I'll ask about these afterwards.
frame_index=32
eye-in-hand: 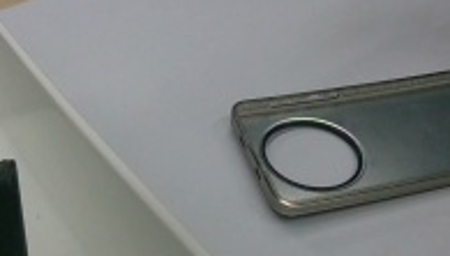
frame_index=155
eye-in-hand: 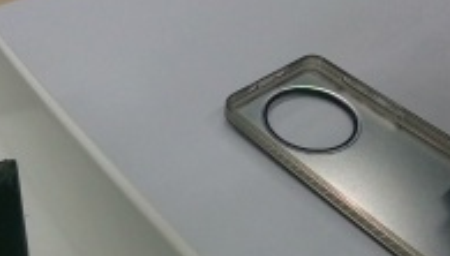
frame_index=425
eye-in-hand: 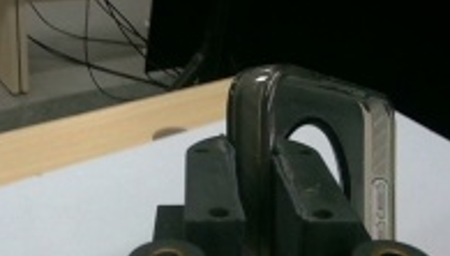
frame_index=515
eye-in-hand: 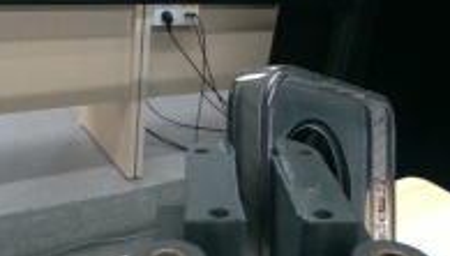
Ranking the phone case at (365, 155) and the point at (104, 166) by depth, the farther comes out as the point at (104, 166).
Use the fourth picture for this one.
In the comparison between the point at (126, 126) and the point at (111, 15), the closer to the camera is the point at (111, 15).
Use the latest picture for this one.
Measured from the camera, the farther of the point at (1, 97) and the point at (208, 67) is the point at (208, 67).
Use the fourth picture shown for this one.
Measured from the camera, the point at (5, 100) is 156.2 cm away.
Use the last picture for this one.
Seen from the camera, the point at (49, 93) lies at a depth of 162.3 cm.
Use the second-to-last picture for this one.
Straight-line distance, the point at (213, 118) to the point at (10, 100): 137.2 cm.
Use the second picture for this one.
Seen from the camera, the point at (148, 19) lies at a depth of 38.3 cm.
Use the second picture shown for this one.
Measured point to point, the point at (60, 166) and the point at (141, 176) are 9.3 cm apart.
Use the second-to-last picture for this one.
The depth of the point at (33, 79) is 185.1 cm.
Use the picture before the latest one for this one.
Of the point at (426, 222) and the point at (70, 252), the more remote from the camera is the point at (426, 222).
